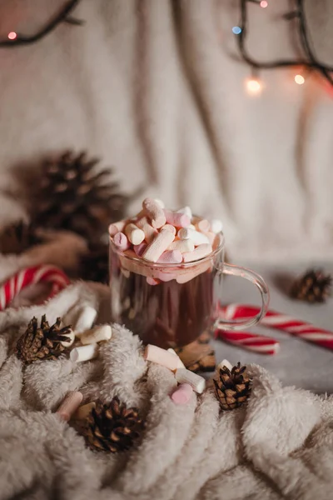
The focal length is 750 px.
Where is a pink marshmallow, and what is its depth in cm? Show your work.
Location: (158, 246)
Endpoints: (146, 260), (170, 232)
Size in the image = √((170 - 146)² + (260 - 232)²) = 37 px
Actual size ≈ 2.5 cm
Depth = focal length · actual size / size in the image = 750 · 2.5 / 37 = 50.7 cm
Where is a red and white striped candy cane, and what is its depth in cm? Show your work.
Location: (249, 341)
Endpoints: (215, 332), (279, 348)
Size in the image = √((279 - 215)² + (348 - 332)²) = 66 px
Actual size ≈ 5.1 cm
Depth = focal length · actual size / size in the image = 750 · 5.1 / 66 = 58.0 cm
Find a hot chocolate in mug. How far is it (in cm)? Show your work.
Location: (174, 296)
Endpoints: (111, 294), (267, 297)
Size in the image = √((267 - 111)² + (297 - 294)²) = 156 px
Actual size ≈ 11.2 cm
Depth = focal length · actual size / size in the image = 750 · 11.2 / 156 = 53.8 cm
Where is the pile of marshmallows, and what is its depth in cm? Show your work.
Location: (164, 238)
Endpoints: (111, 239), (217, 237)
Size in the image = √((217 - 111)² + (239 - 237)²) = 106 px
Actual size ≈ 7.4 cm
Depth = focal length · actual size / size in the image = 750 · 7.4 / 106 = 52.4 cm
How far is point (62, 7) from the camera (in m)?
0.63
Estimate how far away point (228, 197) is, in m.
0.71
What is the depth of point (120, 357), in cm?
51.2
